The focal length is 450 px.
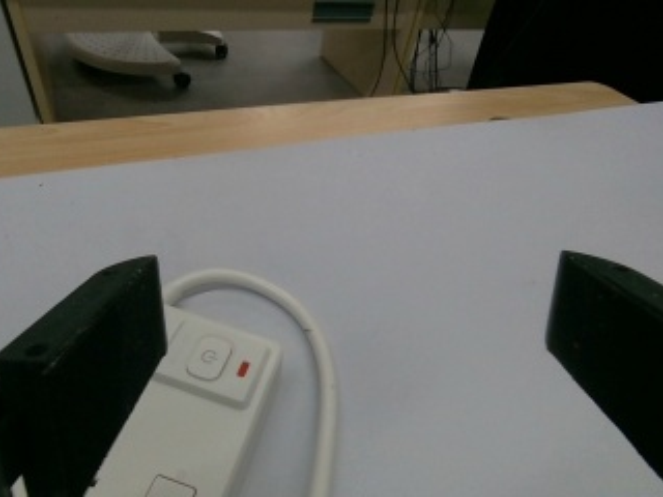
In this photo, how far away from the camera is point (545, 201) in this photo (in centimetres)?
34.6

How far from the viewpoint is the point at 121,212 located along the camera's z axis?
25.6 centimetres

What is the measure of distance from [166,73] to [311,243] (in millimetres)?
1557

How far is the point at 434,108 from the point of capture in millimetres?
477

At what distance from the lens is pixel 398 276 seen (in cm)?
26.0

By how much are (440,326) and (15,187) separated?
0.26m

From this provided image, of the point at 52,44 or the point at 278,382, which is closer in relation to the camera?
the point at 278,382

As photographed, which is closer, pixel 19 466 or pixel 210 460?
pixel 19 466

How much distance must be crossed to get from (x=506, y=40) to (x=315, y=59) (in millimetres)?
907

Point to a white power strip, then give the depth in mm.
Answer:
(202, 404), 158 mm

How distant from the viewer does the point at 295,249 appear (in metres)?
0.26

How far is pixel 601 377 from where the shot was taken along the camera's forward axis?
0.280 feet

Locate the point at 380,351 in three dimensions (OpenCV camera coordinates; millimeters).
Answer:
(23, 50, 220)

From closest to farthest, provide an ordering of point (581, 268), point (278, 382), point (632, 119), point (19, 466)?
point (19, 466) → point (581, 268) → point (278, 382) → point (632, 119)

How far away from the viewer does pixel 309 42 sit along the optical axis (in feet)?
7.04

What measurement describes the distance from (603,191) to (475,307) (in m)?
0.20

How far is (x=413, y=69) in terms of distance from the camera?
1.70 metres

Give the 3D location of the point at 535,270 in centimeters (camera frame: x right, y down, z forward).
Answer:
(12.6, 1.4, 28.5)
